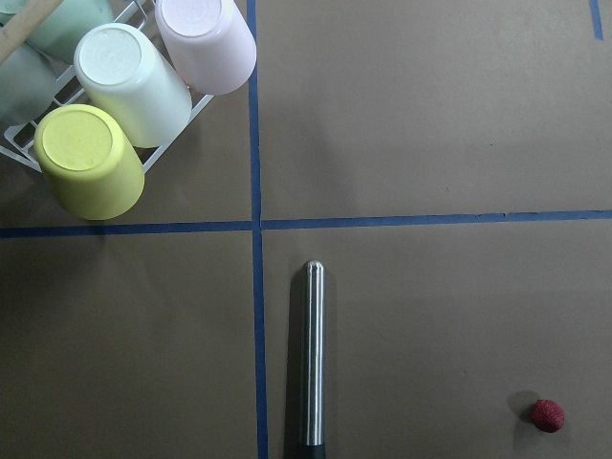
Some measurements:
**Question:** Checking: how far is the spot at pixel x=226, y=428 from my camera right now (mm)? Leave out the unit.
**Answer:** 432

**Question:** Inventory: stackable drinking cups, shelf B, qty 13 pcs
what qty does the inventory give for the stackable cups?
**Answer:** The inventory lists 13 pcs.

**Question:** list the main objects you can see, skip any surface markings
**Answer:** cups, white wire rack, metal rod, small red berry-like item

**Question:** Please report the distance between the lens and the spot at pixel x=119, y=353. I need it in mm. Leave out the unit.
**Answer:** 435

**Question:** I'd like the distance from the camera to the steel muddler at x=315, y=355. I need it in mm. Leave out the unit.
**Answer:** 429

**Question:** depth from camera for the spot at pixel x=491, y=396
I need it in mm. Leave out the unit.
**Answer:** 450

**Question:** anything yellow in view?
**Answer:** Yes, yellow-green

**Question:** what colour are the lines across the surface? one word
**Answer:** Blue

